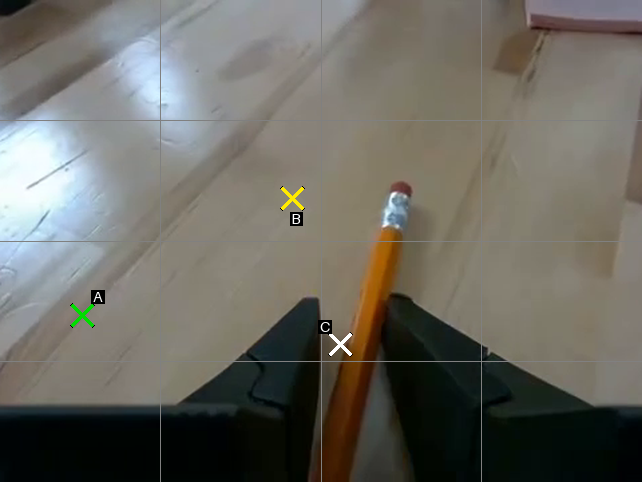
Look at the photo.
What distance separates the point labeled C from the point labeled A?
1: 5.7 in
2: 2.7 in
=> 2
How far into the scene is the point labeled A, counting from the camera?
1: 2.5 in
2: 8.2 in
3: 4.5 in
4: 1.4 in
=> 3
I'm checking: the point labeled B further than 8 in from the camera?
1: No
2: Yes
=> 1
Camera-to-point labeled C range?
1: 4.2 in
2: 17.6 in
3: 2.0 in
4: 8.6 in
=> 1
